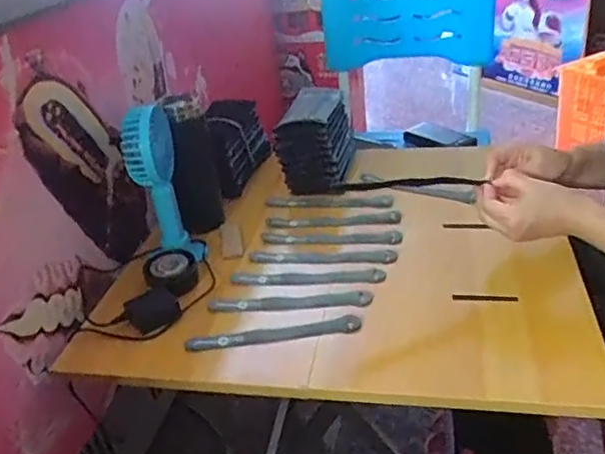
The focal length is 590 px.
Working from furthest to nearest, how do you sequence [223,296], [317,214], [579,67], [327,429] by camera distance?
[579,67]
[327,429]
[317,214]
[223,296]

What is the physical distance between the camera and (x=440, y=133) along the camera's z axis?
1.318 meters

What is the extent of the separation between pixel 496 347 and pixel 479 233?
173 millimetres

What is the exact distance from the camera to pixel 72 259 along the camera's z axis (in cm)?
73.7

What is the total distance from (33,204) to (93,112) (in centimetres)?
16.1

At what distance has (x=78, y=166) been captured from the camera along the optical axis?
0.740m

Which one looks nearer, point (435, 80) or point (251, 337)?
point (251, 337)

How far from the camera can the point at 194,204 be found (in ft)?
2.791

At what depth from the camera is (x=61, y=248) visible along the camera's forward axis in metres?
0.717

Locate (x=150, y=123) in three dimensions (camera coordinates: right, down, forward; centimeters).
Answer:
(-18.6, -12.7, 72.4)

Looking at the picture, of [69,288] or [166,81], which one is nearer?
[69,288]

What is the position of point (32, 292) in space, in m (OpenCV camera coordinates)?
(-0.307, 0.075, 0.673)

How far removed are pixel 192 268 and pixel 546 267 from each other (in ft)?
1.535

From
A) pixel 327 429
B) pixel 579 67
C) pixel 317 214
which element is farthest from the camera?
pixel 579 67

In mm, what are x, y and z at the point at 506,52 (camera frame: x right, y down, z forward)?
(872, -748, 2534)

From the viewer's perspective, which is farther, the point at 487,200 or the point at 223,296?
the point at 223,296

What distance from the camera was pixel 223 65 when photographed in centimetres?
181.6

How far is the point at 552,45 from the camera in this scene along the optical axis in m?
2.619

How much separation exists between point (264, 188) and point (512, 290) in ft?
1.305

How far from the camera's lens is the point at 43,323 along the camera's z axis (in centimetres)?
68.9

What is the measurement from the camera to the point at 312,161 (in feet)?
3.063

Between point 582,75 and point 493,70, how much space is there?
2.296 feet

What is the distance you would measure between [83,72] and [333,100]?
1.354ft
